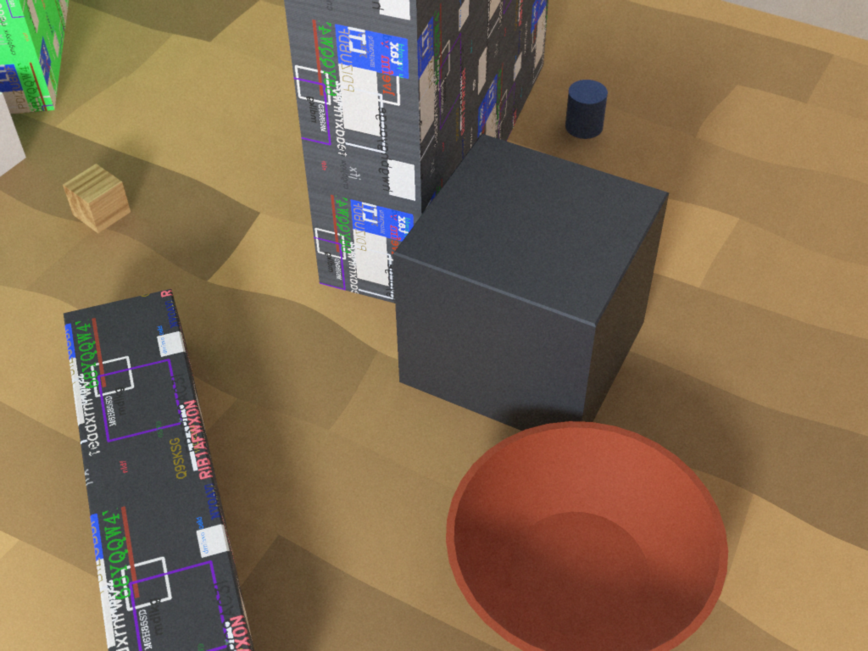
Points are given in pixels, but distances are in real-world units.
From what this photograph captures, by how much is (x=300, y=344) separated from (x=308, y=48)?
14.1 centimetres

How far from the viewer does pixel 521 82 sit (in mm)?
610

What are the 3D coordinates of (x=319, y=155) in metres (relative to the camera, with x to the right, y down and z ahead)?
(-0.048, -0.071, 0.481)

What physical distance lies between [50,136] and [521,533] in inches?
13.67

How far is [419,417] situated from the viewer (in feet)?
1.619

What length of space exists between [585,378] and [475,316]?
4.9cm

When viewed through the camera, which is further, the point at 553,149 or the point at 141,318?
the point at 553,149

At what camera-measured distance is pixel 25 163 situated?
60.5 cm

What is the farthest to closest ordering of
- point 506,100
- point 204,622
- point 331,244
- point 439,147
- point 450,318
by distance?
point 506,100 → point 331,244 → point 439,147 → point 450,318 → point 204,622

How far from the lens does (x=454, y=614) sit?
43.3cm

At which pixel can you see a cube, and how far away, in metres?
(97,198), 0.557 metres

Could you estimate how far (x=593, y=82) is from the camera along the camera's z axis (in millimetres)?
607

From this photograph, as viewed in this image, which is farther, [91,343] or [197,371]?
[197,371]

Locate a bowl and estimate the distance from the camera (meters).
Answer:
(587, 541), 0.448 meters

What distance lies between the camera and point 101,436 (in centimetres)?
44.4

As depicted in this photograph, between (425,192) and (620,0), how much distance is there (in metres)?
0.284

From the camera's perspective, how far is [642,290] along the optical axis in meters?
0.489

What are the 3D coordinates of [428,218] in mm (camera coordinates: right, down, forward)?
(-2, -43, 456)

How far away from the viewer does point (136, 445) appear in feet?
1.448
